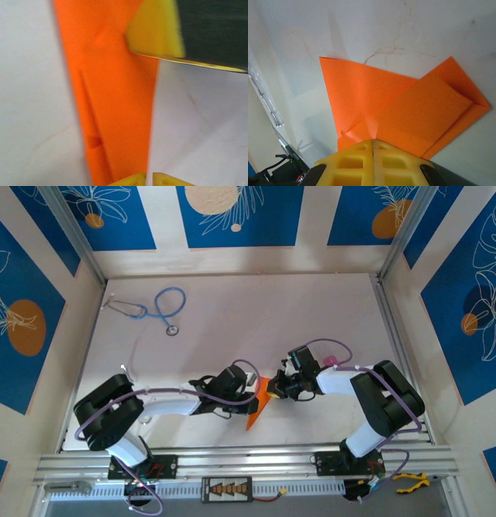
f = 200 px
How far is the paper at 116,90 beyond where the jaws currently end, along the gripper axis?
A: 3.5 centimeters
B: 1.8 centimeters
Answer: A
Robot, how far up or down in your own frame do you need to shift to line up with the paper at 116,90?
A: up by 3.4 centimeters
B: down by 3.4 centimeters
Answer: A
Lateral shift needed to align the end effector with the paper at 116,90?
Answer: left by 1.9 centimeters
